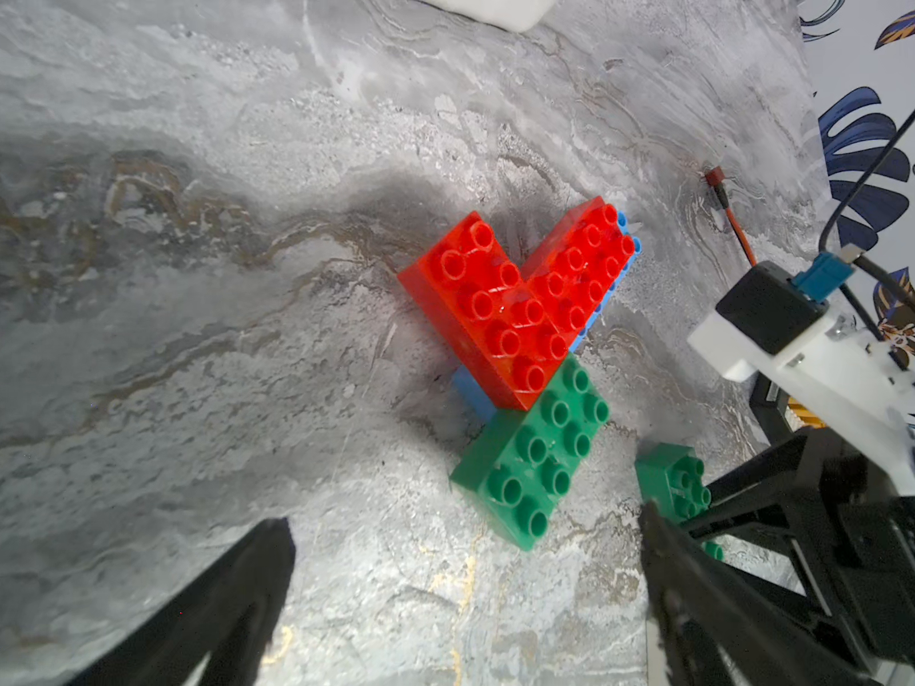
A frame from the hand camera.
> Ignoring left-right and up-down, how far ahead of the fingers along the approach axis is the green brick at 515,473, in m? No need to be exact.
0.03 m
> does the gripper's pointing line pass within 0.01 m of the green brick at 515,473
Reply YES or NO.
NO
